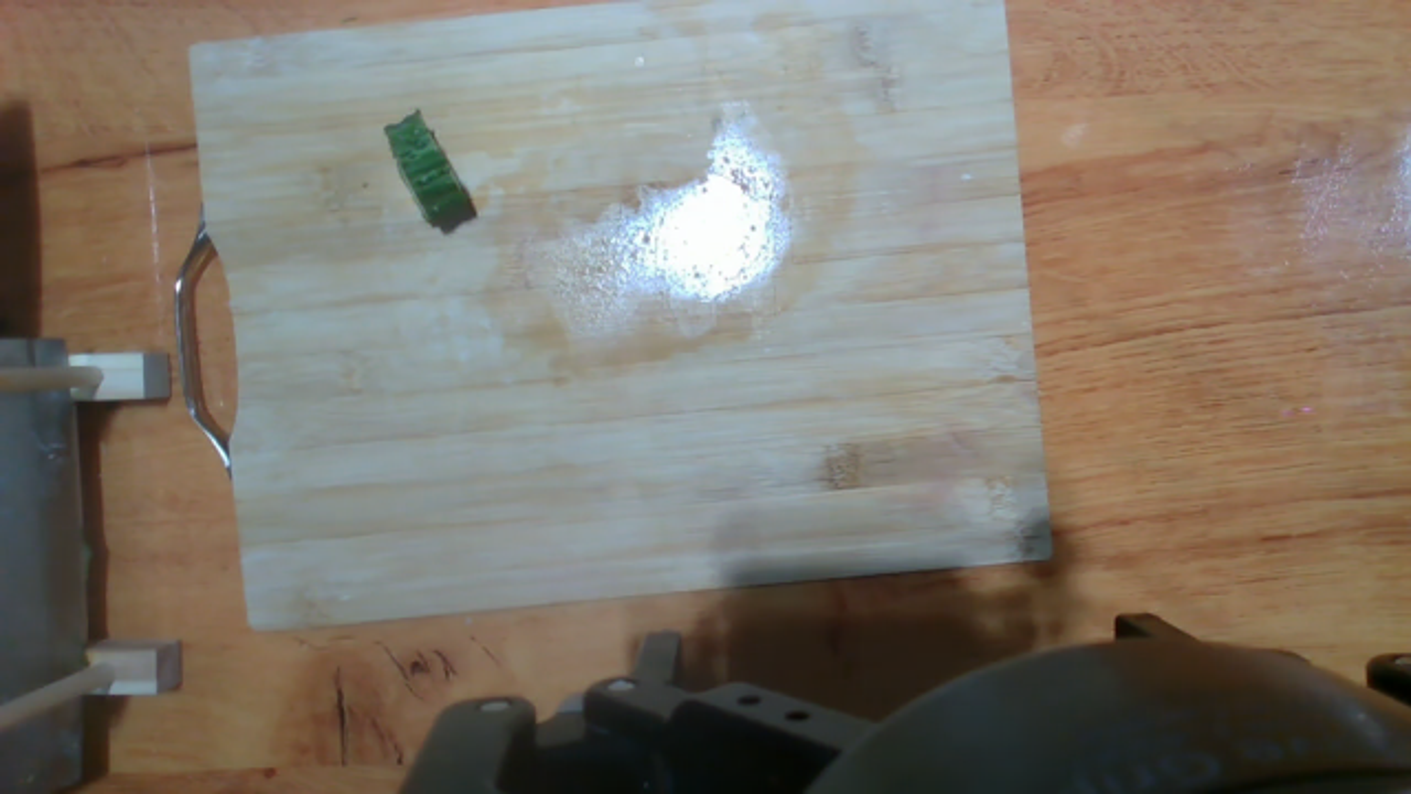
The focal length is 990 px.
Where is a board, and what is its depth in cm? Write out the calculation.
Position in the image: (664, 387)
Edge pixels: (238, 335), (1024, 263)
Size in pixels = √((1024 - 238)² + (335 - 263)²) = 789 px
Physical size ≈ 32.3 cm
Distance = focal length · physical size / size in pixels = 990 · 32.3 / 789 = 40.5 cm
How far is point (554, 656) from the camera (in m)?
0.429
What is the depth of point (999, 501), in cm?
41.1
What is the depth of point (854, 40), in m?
0.407
